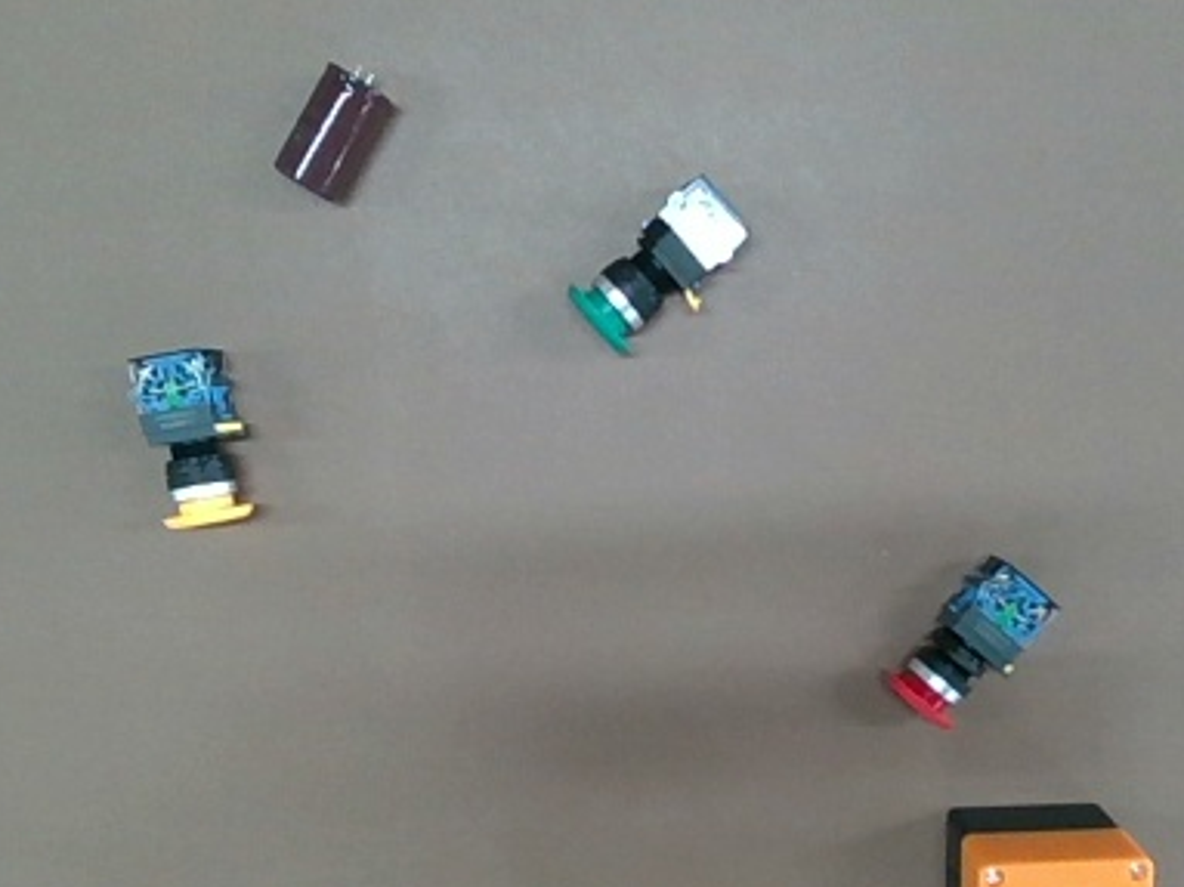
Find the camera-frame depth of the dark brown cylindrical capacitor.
Roughly 503 mm
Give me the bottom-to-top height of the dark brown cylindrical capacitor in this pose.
Roughly 27 mm
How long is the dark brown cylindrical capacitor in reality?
Roughly 55 mm
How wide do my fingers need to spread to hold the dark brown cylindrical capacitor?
Roughly 31 mm
